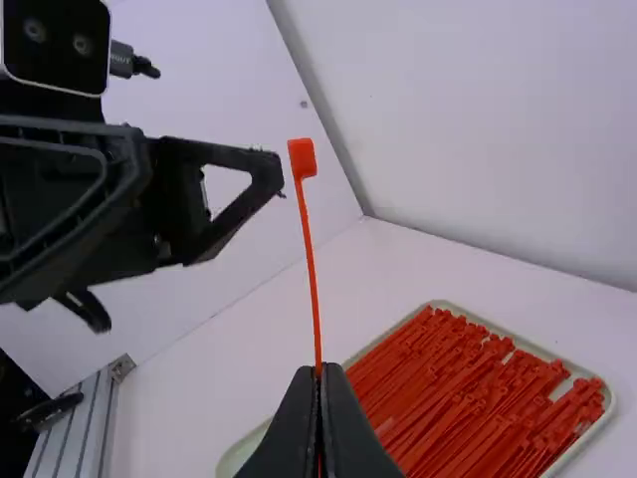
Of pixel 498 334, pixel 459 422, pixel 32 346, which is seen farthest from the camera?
pixel 32 346

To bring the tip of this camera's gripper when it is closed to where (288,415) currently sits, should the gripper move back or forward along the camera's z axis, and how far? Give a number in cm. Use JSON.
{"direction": "back", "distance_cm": 2.7}

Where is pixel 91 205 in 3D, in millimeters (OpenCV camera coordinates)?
(-69, -11, 116)

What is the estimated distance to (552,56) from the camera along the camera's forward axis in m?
0.407

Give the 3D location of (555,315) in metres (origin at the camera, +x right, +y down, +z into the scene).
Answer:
(0.283, 0.086, 0.463)

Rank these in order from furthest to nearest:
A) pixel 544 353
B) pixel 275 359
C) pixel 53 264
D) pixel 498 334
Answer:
pixel 275 359 > pixel 498 334 > pixel 544 353 > pixel 53 264

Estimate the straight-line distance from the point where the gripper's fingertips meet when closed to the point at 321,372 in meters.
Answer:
0.011

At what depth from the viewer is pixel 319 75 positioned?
82.9cm

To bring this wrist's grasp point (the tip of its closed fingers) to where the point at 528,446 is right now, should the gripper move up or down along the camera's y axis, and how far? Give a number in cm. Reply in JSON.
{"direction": "down", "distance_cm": 14.1}

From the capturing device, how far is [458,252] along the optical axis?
2.186 feet

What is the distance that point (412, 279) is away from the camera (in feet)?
2.163

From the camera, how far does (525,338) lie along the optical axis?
0.436 metres

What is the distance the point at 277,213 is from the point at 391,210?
0.845 feet

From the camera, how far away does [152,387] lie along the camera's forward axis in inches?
28.42

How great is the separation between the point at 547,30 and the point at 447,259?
363 mm

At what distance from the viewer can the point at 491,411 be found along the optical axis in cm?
37.8

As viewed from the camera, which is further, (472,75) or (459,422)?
(472,75)

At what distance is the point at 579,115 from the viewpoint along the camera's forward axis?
16.36 inches

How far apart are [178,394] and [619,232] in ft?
2.254

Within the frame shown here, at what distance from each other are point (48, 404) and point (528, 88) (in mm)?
916

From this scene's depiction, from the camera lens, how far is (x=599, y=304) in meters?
0.448

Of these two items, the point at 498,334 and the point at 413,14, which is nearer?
the point at 498,334

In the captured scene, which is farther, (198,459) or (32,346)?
(32,346)

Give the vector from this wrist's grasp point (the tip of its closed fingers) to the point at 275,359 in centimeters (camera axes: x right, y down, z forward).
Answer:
(-7.3, 15.4, 53.9)

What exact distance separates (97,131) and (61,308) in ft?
2.546

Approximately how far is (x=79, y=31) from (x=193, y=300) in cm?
72.6

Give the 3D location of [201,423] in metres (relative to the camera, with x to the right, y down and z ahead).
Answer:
(-0.176, 0.268, 0.577)
